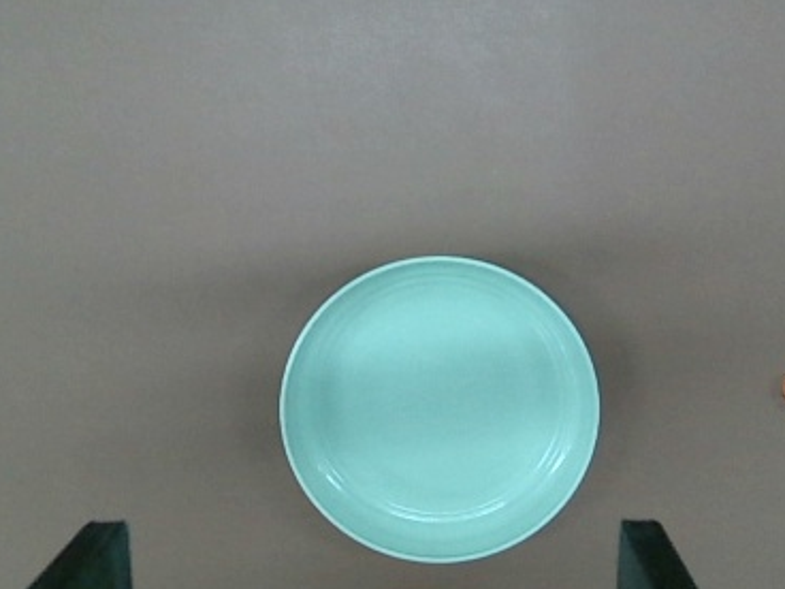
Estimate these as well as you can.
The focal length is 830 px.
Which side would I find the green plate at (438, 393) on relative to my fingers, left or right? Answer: right
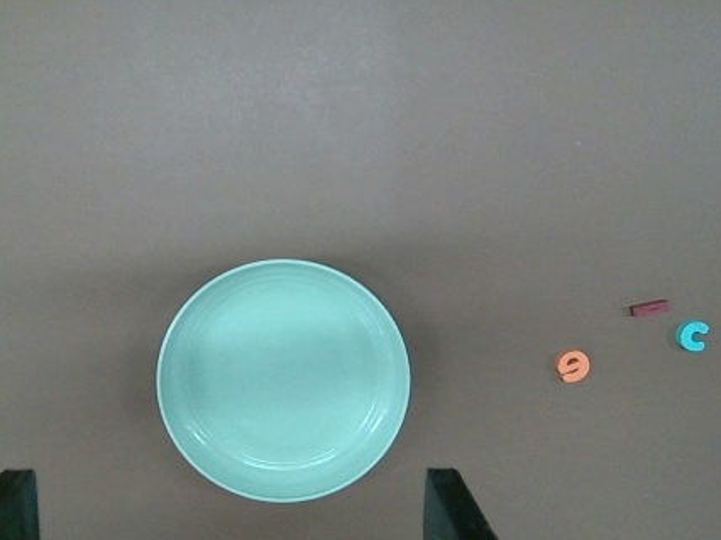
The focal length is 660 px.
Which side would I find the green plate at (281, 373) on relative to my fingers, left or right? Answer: right
